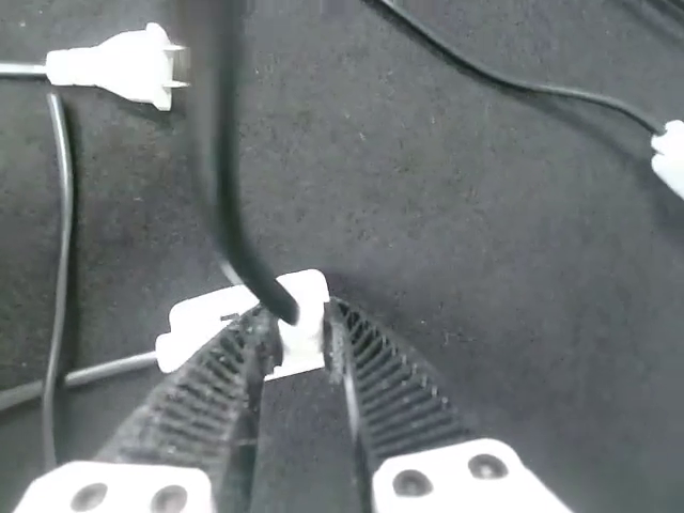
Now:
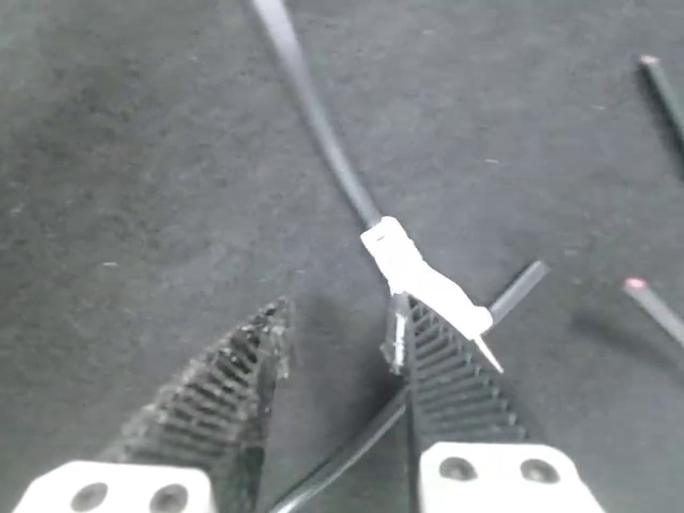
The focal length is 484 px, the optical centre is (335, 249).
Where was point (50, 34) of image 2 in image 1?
out of view
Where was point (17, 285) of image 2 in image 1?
out of view
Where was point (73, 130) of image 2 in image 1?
out of view
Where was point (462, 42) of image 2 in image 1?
out of view
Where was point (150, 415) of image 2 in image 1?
on the gripper
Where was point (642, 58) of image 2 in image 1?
out of view
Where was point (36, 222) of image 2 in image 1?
out of view
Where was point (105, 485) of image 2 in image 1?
on the gripper
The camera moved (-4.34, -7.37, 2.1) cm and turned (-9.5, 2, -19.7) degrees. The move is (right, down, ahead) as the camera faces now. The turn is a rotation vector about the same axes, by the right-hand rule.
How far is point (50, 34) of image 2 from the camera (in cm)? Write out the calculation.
Same point in image 1: out of view, so can't triangulate
Depth by eye ≈ 12.0 cm
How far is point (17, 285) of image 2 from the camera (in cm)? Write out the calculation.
Same point in image 1: out of view, so can't triangulate
Depth by eye ≈ 12.8 cm
